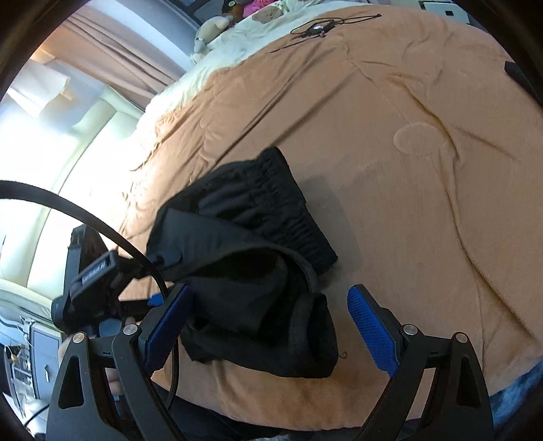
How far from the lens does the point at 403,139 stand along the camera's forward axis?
20.3cm

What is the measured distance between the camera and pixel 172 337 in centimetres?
7.4

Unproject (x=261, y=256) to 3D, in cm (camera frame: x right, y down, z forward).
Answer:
(-0.5, 2.1, 14.9)

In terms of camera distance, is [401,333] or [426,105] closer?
[401,333]

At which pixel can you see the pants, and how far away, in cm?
(244, 288), 13.6 cm

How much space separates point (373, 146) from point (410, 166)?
0.060 m

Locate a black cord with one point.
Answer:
[316,29]

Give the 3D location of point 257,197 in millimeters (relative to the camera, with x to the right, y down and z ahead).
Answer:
(-11, -27, 193)

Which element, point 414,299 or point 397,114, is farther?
point 397,114

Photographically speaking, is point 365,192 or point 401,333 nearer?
point 401,333

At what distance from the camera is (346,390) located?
4.77 inches

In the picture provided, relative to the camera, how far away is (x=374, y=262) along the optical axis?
0.550ft

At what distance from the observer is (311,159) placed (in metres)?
0.281

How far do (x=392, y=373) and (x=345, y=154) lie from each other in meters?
0.250

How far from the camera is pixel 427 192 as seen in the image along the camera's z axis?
0.161 metres

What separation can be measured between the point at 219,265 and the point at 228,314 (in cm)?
3.7

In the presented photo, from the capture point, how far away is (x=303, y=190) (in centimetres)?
25.7

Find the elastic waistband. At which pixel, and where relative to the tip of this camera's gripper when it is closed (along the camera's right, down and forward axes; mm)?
(285, 203), offset (13, -57, 54)

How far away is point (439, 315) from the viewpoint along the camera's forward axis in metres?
0.110

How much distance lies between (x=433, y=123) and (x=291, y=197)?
8.35 inches

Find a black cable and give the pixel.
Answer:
[67,207]
